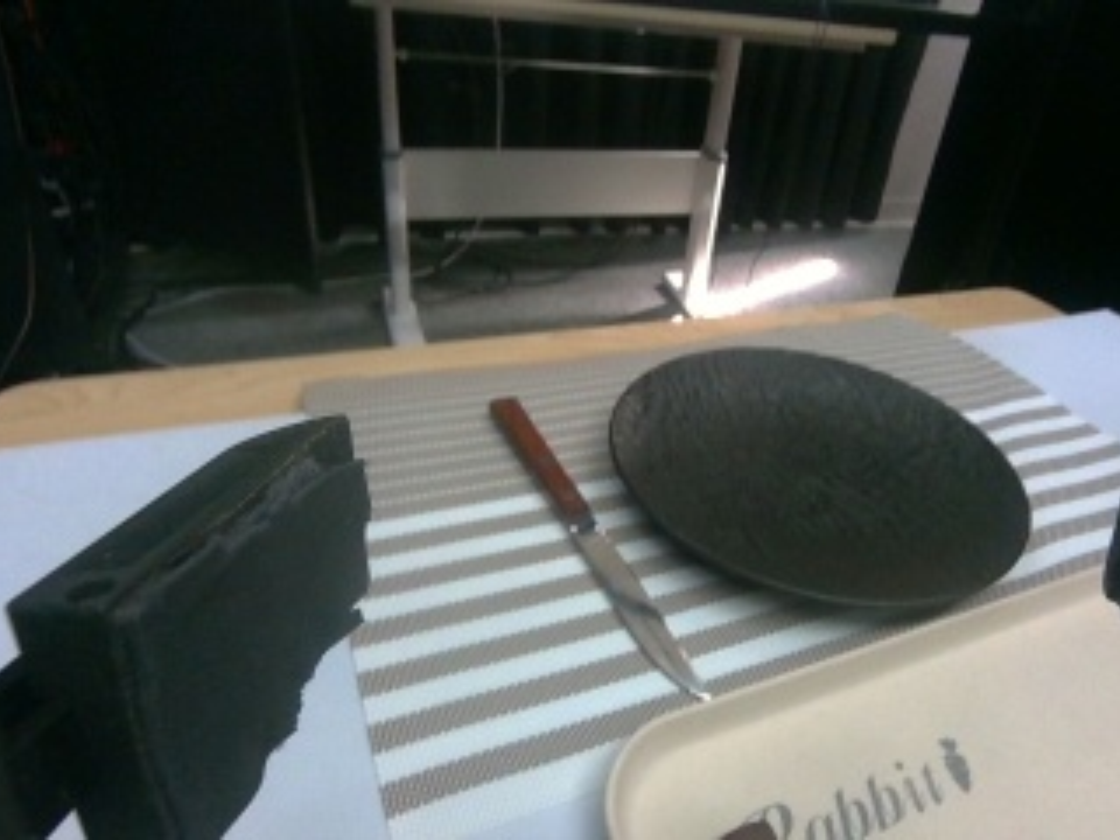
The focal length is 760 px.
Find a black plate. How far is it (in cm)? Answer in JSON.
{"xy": [810, 474], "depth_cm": 38.9}
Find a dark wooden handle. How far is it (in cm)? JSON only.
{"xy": [509, 411], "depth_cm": 40.0}
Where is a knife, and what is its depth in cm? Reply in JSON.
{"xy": [635, 610], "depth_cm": 30.5}
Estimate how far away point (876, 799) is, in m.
0.25
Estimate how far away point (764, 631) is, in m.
0.31
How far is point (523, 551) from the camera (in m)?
0.33
